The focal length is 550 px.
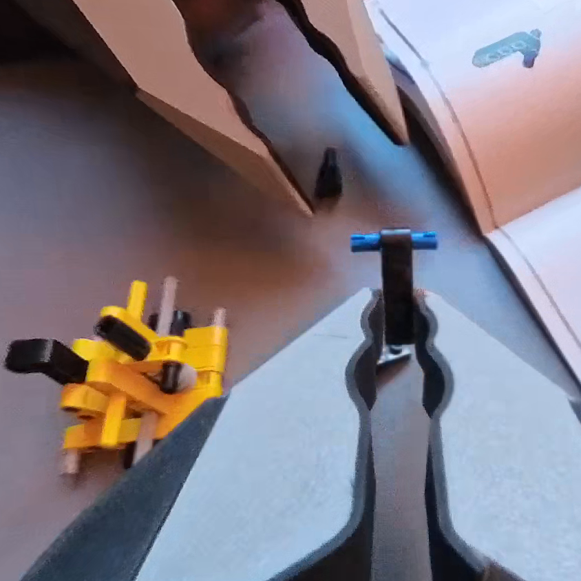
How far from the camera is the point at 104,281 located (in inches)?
9.80

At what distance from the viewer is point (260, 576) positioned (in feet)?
0.215

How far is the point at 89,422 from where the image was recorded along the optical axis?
0.663 ft

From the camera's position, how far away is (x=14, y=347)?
186 mm

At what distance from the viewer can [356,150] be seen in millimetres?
234

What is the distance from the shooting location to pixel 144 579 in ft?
0.223
